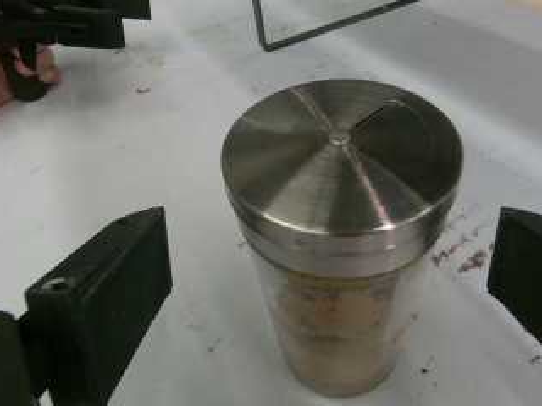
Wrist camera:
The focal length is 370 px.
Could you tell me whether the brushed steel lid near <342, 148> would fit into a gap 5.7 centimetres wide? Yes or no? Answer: Yes
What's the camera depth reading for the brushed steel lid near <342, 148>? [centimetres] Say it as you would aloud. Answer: Seven centimetres
